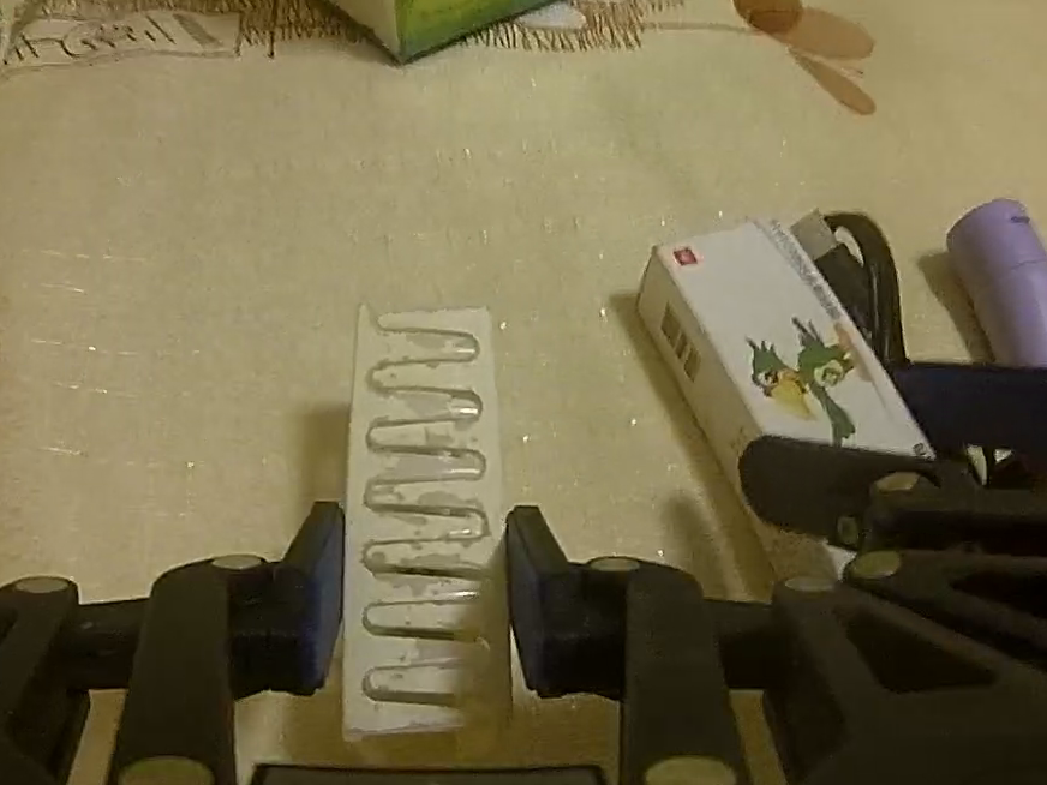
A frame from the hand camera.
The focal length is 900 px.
[request] A box must be placed so both the white strip and the purple tube are to its left in the image. Which one should it sit just beside, the white strip or the purple tube?
[reply] The purple tube
[request] If the gripper drifted off the purple tube and ended up over the white strip, which way did it drift, right or left?
[reply] Left
[request] If paint floods the photo upward from the bottom, does the purple tube stay clear of it longer than the white strip?
[reply] Yes
[request] Of the statements the white strip is nearer or the purple tube is nearer, regarding closeness to the lens, which one holds?
[reply] The white strip is nearer
[request] Is the part of the white box near (x=779, y=361) lost if only the left half of the frame is kept?
[reply] Yes
[request] Subtracting the camera distance of the purple tube from that of the white strip, is the result negative or positive?
[reply] Negative
